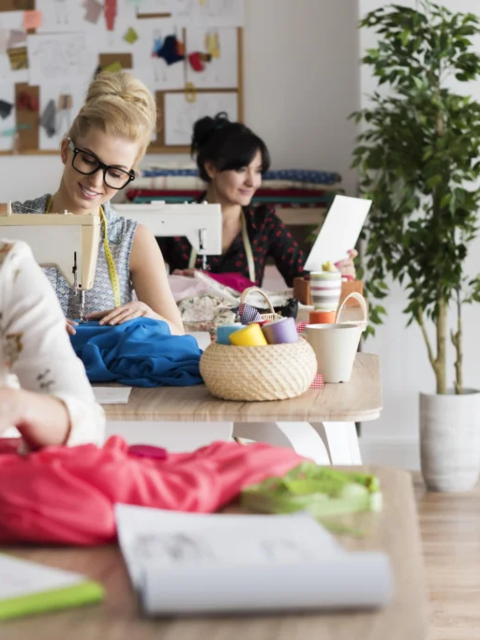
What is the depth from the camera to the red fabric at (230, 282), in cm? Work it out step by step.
Edge pixels: (205, 273), (254, 285)
Real size across the line of sight: about 16.1 cm
Size in the image = sqrt((254 - 205)^2 + (285 - 273)^2) = 50 px
Focal length: about 1110 px
Distance = focal length * real size / size in the image = 1110 * 16.1 / 50 = 357.4 cm
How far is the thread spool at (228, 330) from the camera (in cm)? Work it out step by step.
Edge pixels: (217, 326), (244, 326)
Real size across the line of sight: about 5.1 cm
Size in the image = 244 - 217 = 27 px
Distance = focal length * real size / size in the image = 1110 * 5.1 / 27 = 209.7 cm
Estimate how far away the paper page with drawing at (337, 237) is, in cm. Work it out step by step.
Edge pixels: (351, 196), (318, 271)
Real size across the line of sight: about 20.9 cm
Size in the image = sqrt((351 - 318)^2 + (271 - 196)^2) = 82 px
Distance = focal length * real size / size in the image = 1110 * 20.9 / 82 = 282.9 cm
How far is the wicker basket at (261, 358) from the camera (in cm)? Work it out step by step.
Edge pixels: (199, 361), (316, 361)
Real size across the line of sight: about 21.2 cm
Size in the image = 316 - 199 = 117 px
Distance = focal length * real size / size in the image = 1110 * 21.2 / 117 = 201.1 cm
